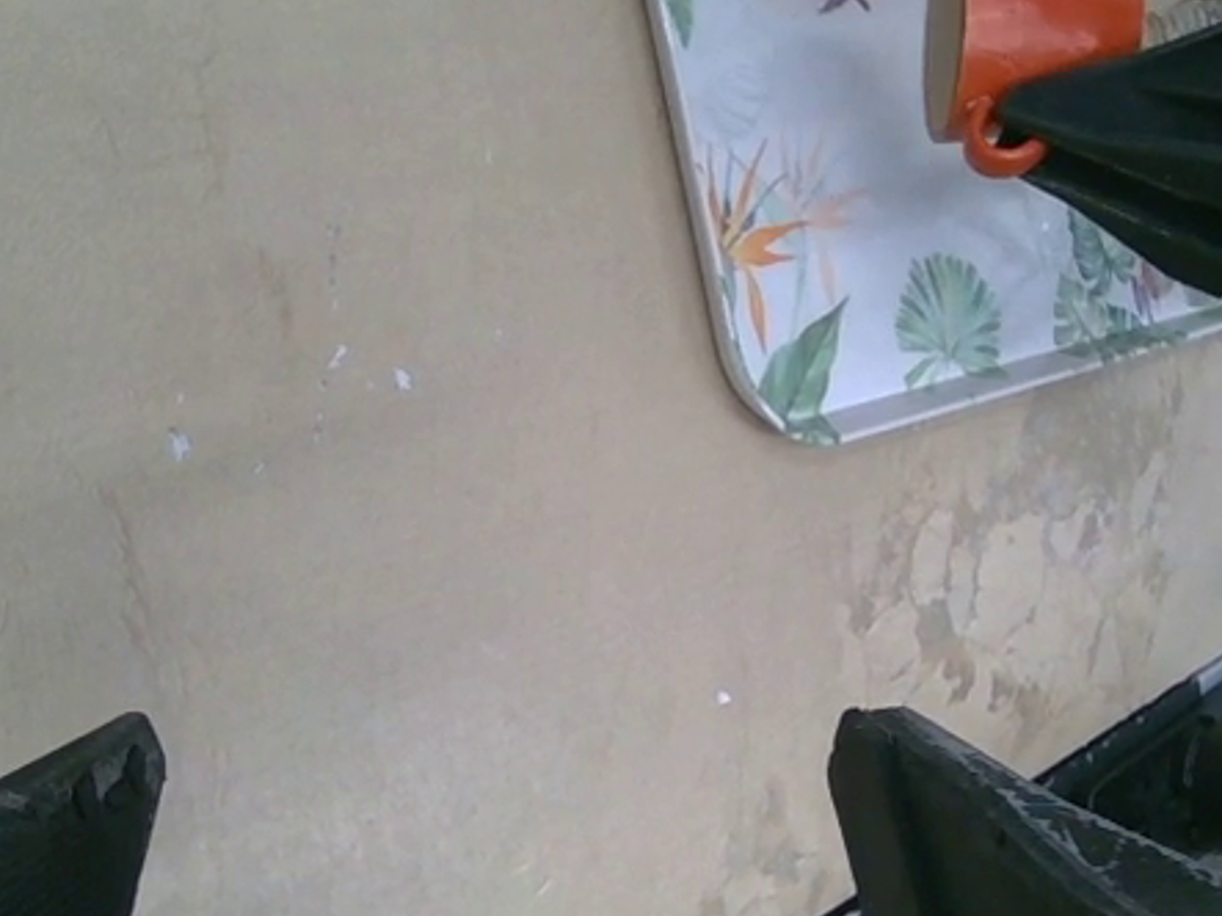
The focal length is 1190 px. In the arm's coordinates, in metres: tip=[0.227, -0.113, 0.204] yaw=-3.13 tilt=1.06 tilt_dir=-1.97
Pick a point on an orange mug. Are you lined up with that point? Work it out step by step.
Orange mug: pixel (1033, 12)
Spot straight below the gripper: (108, 691)
Error right in the image ≈ 0.207 m
Error up in the image ≈ 0.192 m
Image right, in the arm's axes = (cos(yaw), sin(yaw)) = (cos(-3.13), sin(-3.13)) = (-1.000, -0.012)
Image up, in the arm's axes = (-sin(yaw), cos(yaw)) = (0.012, -1.000)
Move = error right × image right + error up × image up = 0.207 × (-1.000, -0.012) + 0.192 × (0.012, -1.000) = (-0.205, -0.194) m
Goal = tip + move = (0.227, -0.113) + (-0.205, -0.194) = (0.022, -0.307) m
Distance to move = √((-0.205)² + (-0.194)²) = 0.282 m
Lined up (within 0.02 m)? 0.282 ≥ 0.02, so no
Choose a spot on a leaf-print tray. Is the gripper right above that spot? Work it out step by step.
Leaf-print tray: pixel (919, 291)
Spot straight below the gripper: (108, 691)
Error right in the image ≈ 0.315 m
Error up in the image ≈ 0.162 m
Image right, in the arm's axes = (cos(yaw), sin(yaw)) = (cos(-3.13), sin(-3.13)) = (-1.000, -0.012)
Image up, in the arm's axes = (-sin(yaw), cos(yaw)) = (0.012, -1.000)
Move = error right × image right + error up × image up = 0.315 × (-1.000, -0.012) + 0.162 × (0.012, -1.000) = (-0.313, -0.166) m
Goal = tip + move = (0.227, -0.113) + (-0.313, -0.166) = (-0.086, -0.279) m
Distance to move = √((-0.313)² + (-0.166)²) = 0.354 m
Lined up (within 0.02 m)? 0.354 ≥ 0.02, so no
